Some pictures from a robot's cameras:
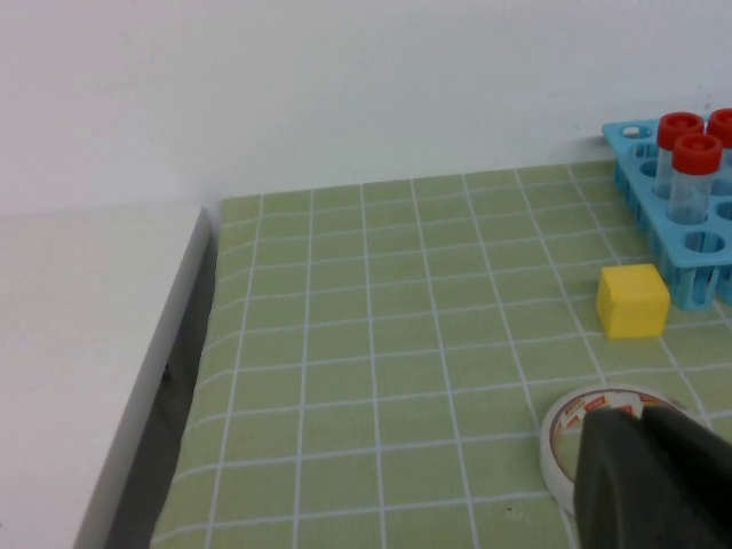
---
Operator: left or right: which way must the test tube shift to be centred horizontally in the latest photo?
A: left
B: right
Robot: A: left
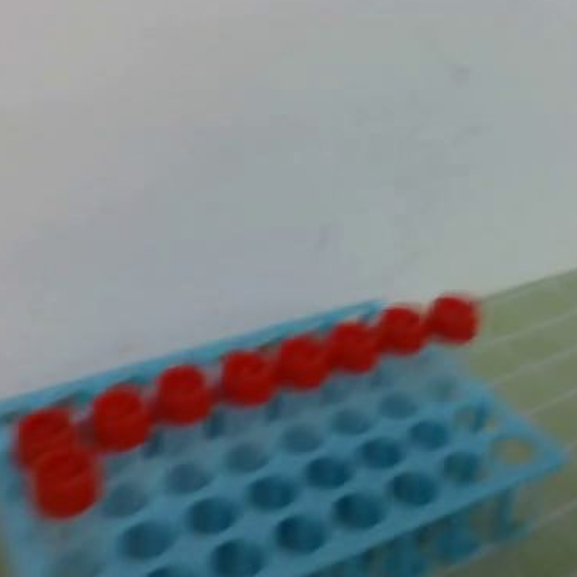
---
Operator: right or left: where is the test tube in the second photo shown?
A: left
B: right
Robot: A: left
